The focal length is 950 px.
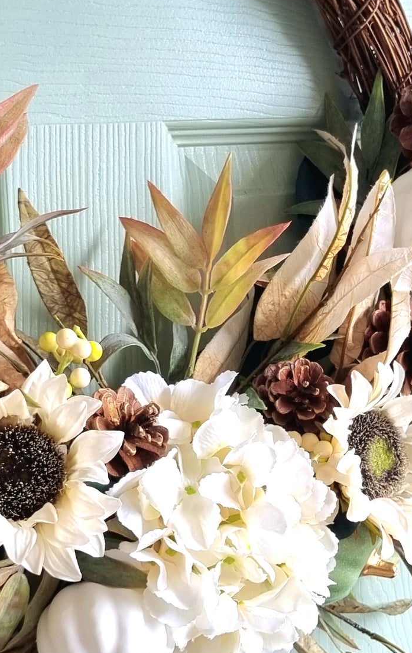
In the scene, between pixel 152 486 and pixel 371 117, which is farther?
pixel 371 117

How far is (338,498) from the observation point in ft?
2.15

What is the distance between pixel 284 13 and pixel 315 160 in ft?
0.39

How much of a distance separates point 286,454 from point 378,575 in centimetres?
21

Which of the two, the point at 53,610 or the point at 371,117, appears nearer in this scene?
the point at 53,610

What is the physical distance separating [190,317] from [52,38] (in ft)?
0.74

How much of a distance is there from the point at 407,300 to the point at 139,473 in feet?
0.72

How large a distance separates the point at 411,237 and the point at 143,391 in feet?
0.72

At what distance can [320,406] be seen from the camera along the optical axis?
624 millimetres

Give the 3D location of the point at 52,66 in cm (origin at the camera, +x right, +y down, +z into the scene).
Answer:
(-11, -19, 67)

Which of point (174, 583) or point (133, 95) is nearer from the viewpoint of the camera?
point (174, 583)

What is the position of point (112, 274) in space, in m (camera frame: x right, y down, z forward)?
(-0.07, -0.04, 0.71)

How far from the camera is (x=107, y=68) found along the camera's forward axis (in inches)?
27.1

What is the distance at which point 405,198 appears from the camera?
2.19 ft

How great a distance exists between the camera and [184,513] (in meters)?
0.57

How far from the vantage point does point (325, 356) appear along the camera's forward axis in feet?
2.29

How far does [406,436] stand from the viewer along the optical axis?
66 centimetres

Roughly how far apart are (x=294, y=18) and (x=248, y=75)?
6cm

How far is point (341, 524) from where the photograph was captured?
0.65m

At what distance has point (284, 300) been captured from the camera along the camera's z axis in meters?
0.65

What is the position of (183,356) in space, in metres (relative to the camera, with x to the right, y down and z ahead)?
(-0.02, 0.02, 0.67)
